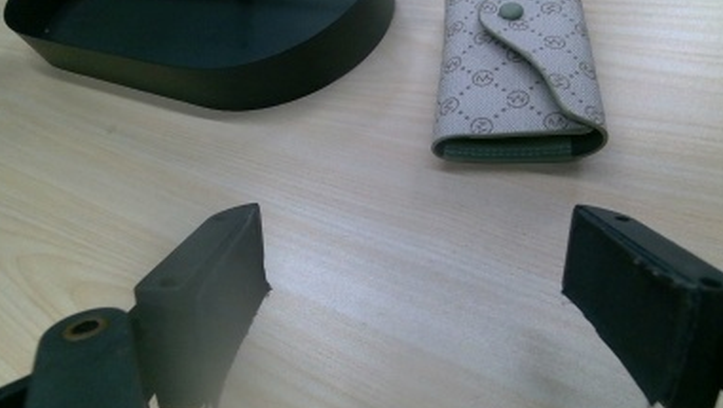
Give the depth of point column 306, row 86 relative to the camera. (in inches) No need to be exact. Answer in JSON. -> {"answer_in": 8}
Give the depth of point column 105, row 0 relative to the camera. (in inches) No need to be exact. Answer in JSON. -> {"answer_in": 13}
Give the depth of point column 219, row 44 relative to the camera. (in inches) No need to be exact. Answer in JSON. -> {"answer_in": 10}
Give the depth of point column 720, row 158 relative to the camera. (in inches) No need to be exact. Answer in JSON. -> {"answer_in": 6}
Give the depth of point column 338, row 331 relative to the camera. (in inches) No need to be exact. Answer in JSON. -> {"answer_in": 6}
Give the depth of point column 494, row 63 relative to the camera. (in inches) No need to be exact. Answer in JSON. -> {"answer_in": 7}
